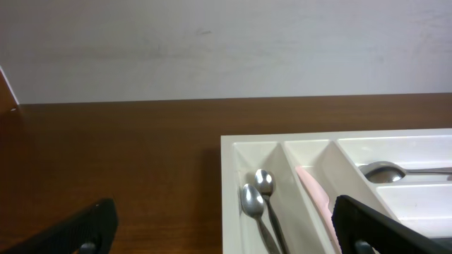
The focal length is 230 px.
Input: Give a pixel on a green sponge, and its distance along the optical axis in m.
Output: Can't see any green sponge.
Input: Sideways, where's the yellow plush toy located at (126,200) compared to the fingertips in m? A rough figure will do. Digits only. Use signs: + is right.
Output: Can't see any yellow plush toy.
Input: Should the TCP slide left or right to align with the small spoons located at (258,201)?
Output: right
